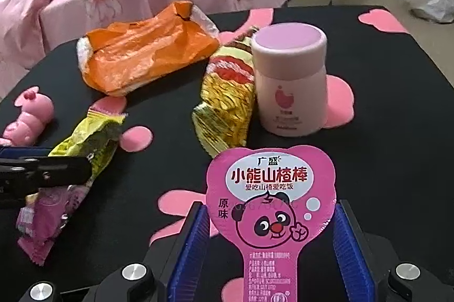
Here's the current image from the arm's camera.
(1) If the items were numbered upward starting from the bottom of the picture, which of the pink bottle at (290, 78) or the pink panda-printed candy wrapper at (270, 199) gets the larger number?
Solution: the pink bottle
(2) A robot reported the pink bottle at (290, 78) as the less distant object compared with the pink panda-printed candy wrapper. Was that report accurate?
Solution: no
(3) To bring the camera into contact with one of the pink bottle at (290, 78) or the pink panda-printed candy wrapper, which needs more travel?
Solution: the pink bottle
